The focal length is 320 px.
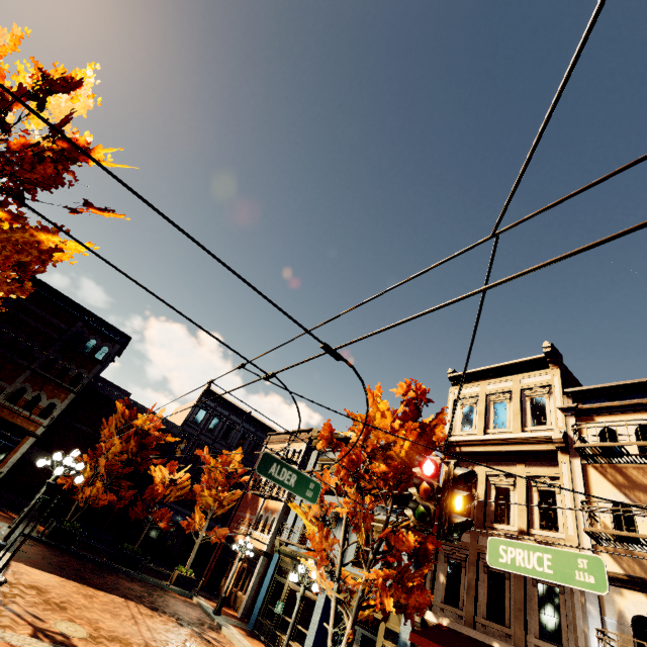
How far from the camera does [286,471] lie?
7133mm

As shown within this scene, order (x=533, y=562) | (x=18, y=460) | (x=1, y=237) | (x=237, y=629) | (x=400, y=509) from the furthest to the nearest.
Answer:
(x=18, y=460) → (x=237, y=629) → (x=400, y=509) → (x=1, y=237) → (x=533, y=562)

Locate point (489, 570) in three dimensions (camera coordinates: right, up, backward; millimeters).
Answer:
(5904, -8775, -11484)

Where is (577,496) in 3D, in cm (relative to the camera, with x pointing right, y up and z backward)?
(851, -580, -1083)

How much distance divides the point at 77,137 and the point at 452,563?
1754 centimetres

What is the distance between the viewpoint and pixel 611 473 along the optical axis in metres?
10.7

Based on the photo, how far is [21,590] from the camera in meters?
10.0

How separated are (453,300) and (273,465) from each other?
6097 millimetres

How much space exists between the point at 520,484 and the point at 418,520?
37.1ft

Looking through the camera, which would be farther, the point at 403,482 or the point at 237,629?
the point at 237,629

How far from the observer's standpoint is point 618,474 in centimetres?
1054

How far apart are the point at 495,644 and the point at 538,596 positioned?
6.34ft

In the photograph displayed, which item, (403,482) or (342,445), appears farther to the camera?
(342,445)

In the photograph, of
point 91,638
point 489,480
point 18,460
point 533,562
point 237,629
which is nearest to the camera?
point 533,562

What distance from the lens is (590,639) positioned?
8734 mm

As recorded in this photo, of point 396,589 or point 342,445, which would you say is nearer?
point 396,589

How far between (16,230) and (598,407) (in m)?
17.9

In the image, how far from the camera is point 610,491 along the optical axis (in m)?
10.4

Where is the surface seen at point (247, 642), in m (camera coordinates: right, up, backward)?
(-3.49, -14.57, -14.78)

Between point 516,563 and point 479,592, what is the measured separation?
8.24 m

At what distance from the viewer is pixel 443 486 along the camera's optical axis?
465 centimetres

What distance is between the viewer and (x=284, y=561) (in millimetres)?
18969

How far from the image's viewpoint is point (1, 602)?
28.8 ft
